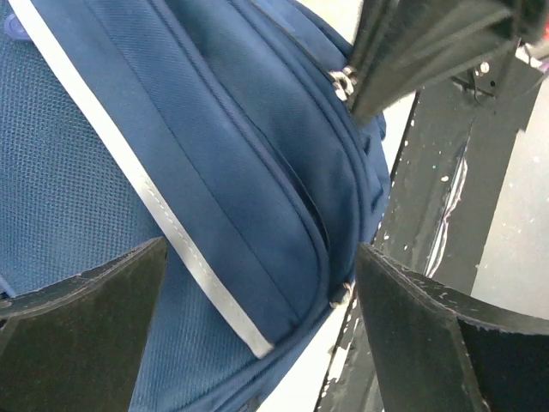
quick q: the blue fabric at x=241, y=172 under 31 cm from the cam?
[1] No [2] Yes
[2]
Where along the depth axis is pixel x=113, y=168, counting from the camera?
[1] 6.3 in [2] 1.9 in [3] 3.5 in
[1]
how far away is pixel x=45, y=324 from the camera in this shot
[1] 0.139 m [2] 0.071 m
[2]
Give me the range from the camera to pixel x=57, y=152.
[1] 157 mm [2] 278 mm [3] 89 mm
[1]
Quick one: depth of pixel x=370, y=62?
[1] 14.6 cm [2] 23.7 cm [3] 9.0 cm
[1]
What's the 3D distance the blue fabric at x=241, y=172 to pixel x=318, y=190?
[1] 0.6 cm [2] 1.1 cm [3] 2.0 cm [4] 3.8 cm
[4]
